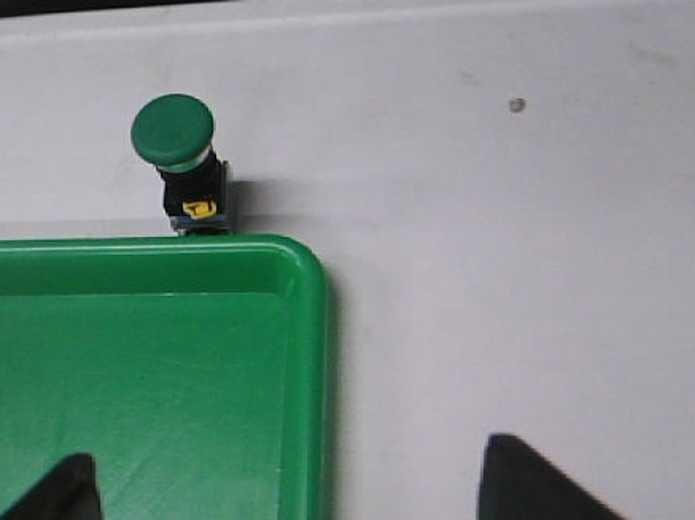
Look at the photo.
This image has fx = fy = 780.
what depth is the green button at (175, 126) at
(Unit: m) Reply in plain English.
The green button at (175, 126) is at a depth of 0.350 m.
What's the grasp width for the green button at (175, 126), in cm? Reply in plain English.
The green button at (175, 126) is approximately 3.6 cm in width.
